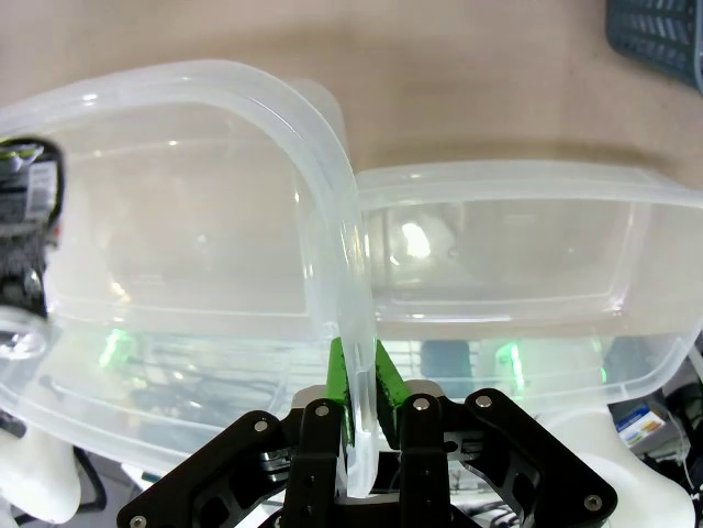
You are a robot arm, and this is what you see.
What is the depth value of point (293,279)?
35.4 cm.

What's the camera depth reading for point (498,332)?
39.8 cm.

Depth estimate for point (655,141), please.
26.0 cm.

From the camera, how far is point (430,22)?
23.8 cm.

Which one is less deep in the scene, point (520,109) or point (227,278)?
Point (520,109).

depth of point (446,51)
24.9 cm.

